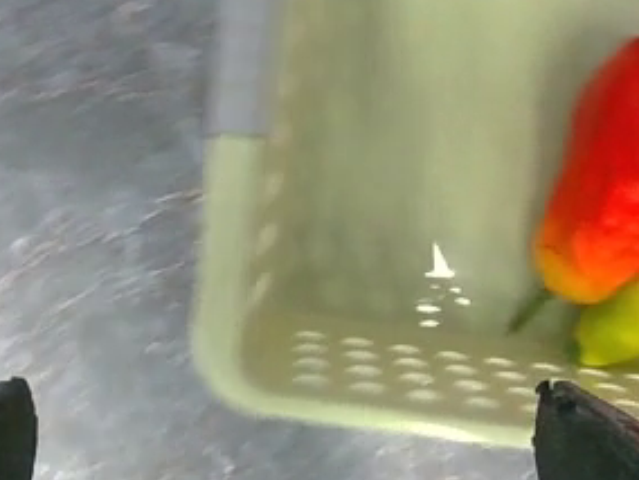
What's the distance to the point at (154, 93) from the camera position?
28.6 centimetres
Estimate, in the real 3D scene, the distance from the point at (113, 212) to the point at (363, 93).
9.0 centimetres
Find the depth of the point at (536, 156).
28.8 centimetres
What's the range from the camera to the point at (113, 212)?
28.9 centimetres
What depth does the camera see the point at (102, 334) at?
29.2 centimetres
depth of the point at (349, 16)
28.4 centimetres
